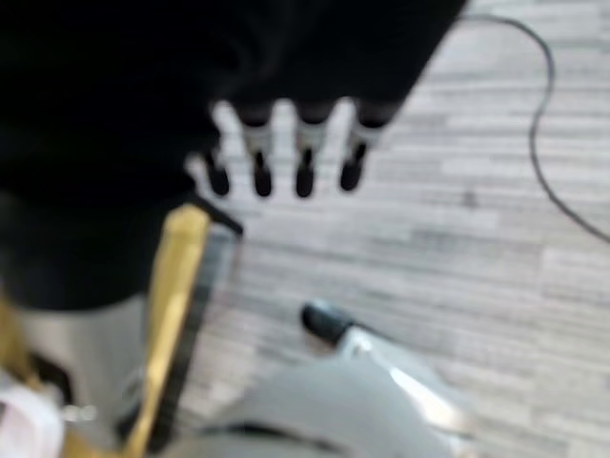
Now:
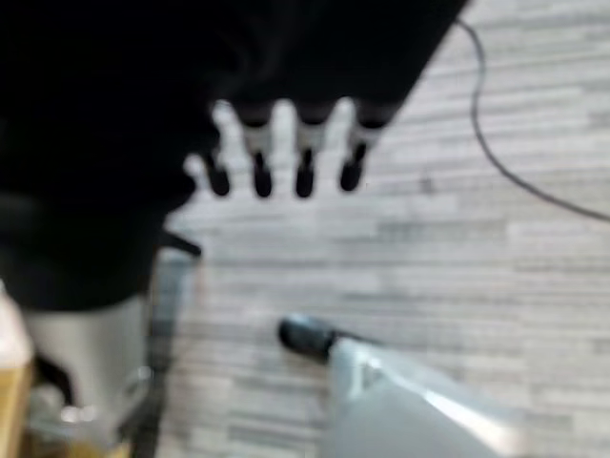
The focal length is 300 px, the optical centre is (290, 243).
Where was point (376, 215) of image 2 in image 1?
[412, 220]
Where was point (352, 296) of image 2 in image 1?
[375, 293]
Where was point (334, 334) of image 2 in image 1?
[351, 324]
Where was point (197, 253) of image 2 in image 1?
[239, 231]
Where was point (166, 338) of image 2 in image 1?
[202, 302]
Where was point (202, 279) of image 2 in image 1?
[241, 255]
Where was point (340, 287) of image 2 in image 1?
[366, 283]
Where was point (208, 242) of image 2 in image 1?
[250, 223]
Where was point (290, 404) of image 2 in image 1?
hidden
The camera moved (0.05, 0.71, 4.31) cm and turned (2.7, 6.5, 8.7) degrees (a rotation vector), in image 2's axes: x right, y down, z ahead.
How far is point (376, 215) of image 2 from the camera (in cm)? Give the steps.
Same point in image 1: (412, 220)
Lens distortion: small
Corrected for the turn = (412, 220) rotated by (-2.7, -6.5, -8.7) degrees = (370, 220)
Shift in x = 370 - 376 = -6 px, too small to triangulate
Depth ~ 57.5 cm
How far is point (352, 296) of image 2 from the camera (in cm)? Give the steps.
Same point in image 1: (375, 293)
Lens distortion: small
Corrected for the turn = (375, 293) rotated by (-2.7, -6.5, -8.7) degrees = (347, 295)
Shift in x = 347 - 352 = -5 px, too small to triangulate
Depth ~ 54.9 cm
